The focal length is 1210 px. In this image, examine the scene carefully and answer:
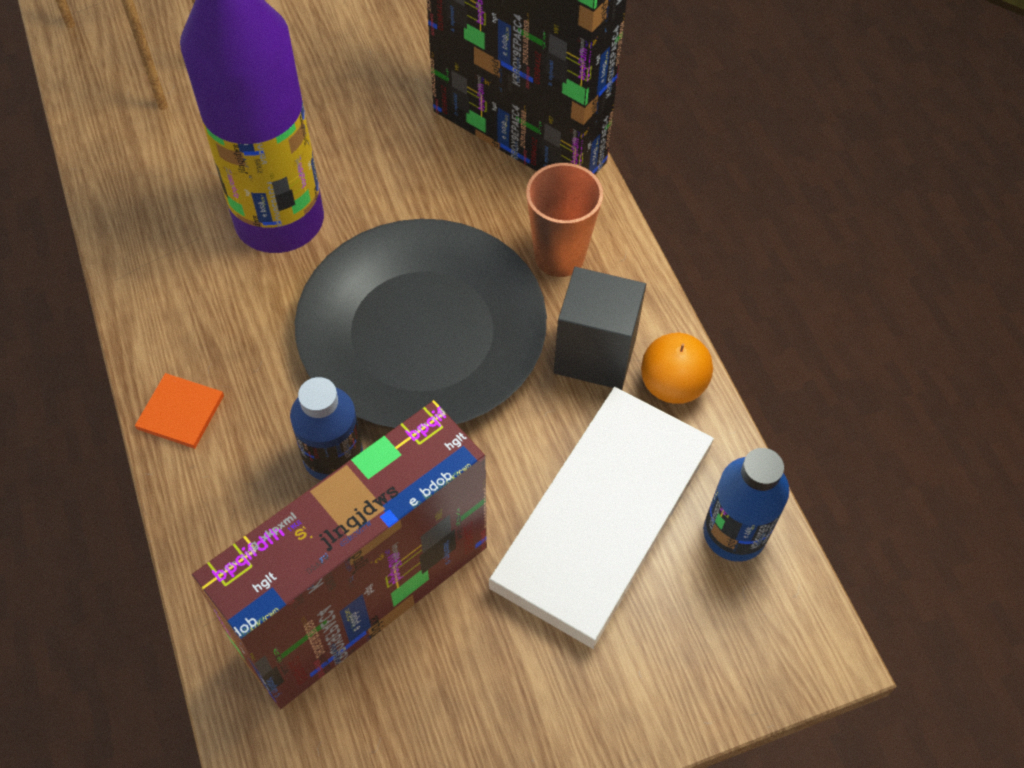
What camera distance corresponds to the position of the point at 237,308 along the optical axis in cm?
112.4

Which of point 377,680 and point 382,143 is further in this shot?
point 382,143

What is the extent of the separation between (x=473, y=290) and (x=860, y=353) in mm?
1107

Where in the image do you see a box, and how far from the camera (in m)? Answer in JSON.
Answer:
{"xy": [601, 517], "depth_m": 0.996}

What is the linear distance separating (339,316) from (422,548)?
0.965 feet

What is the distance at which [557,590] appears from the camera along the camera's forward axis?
964 millimetres

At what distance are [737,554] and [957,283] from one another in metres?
1.318

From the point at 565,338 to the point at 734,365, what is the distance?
41.16 inches

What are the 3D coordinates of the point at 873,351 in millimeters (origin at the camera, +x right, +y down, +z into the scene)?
(614, -55, 2047)

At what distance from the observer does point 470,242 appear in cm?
114.4

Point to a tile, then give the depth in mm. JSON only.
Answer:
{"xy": [179, 410], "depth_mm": 1061}

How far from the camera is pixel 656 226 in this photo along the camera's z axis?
2.176 m

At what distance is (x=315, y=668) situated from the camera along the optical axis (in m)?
0.925

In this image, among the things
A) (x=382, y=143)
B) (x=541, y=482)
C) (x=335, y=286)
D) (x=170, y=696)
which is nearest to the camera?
(x=541, y=482)

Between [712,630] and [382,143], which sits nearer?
[712,630]

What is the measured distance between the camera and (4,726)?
5.614ft

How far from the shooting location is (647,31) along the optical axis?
2.424 meters

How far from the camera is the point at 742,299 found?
209.8cm

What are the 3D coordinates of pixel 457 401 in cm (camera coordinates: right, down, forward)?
(-4.8, 1.5, 106.3)
